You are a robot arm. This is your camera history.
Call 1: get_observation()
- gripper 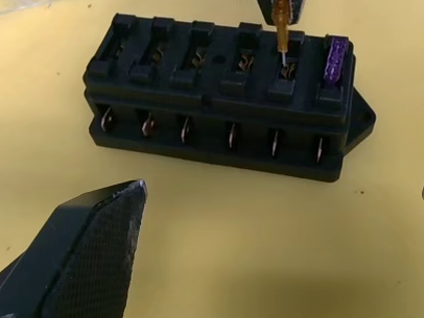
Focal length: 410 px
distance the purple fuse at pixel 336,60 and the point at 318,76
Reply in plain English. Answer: Close to 8 mm.
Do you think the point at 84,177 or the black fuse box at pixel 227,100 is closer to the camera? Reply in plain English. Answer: The black fuse box at pixel 227,100, by the look of it.
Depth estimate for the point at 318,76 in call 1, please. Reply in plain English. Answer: Around 131 mm.
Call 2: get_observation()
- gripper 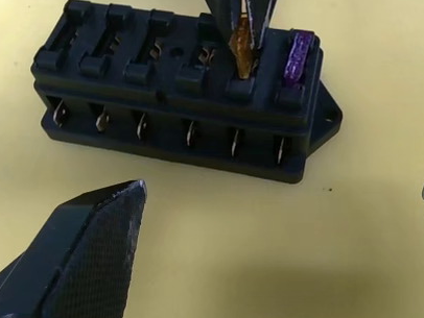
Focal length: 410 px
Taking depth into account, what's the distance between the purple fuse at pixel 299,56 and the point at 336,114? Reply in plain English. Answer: 31 mm or so.
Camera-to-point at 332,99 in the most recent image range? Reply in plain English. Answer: It's about 141 mm away.
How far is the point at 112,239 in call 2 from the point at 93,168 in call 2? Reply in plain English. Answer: They're about 72 mm apart.
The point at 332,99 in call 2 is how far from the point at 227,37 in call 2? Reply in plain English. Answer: 46 mm or so.
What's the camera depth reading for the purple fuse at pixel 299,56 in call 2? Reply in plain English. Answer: Close to 118 mm.
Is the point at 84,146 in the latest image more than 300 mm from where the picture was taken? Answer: No.
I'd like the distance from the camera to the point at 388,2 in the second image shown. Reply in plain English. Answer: About 174 mm.
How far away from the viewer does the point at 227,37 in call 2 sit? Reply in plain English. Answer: Close to 118 mm.
